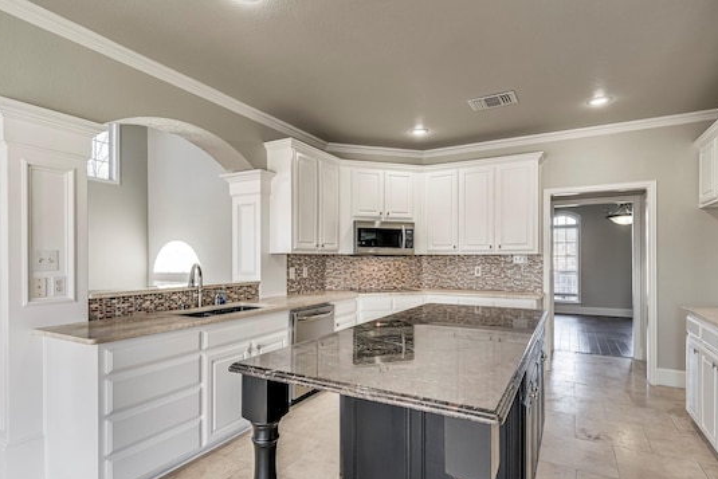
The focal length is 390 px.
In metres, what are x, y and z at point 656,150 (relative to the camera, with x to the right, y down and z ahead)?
(3.01, -0.89, 3.92)

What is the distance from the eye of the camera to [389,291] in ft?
15.1

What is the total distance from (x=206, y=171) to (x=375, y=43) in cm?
424

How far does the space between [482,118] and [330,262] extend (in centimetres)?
241

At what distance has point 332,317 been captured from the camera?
3.89 m

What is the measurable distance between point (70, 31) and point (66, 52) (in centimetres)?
13

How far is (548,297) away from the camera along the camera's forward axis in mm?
4376

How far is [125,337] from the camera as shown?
6.85 feet

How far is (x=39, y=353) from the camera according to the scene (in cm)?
223

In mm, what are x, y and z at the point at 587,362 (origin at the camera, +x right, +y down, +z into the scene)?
(2797, 1515, 4677)

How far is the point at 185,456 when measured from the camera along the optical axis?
7.97 feet

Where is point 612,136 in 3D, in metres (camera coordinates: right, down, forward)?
(2.67, -1.08, 4.11)

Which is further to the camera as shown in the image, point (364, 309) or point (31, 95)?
point (364, 309)

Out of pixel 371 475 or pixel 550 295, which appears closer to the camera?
pixel 371 475

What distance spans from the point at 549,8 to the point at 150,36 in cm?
238

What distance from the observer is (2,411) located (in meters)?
2.14

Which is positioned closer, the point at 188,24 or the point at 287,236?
the point at 188,24

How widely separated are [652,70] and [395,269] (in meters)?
3.22

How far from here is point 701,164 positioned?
3.62 metres

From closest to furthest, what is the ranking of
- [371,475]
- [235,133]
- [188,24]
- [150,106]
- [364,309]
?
[371,475]
[188,24]
[150,106]
[235,133]
[364,309]

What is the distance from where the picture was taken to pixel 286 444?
2.74 m

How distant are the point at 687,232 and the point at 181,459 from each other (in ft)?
15.5

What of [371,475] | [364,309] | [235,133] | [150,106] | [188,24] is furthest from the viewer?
[364,309]
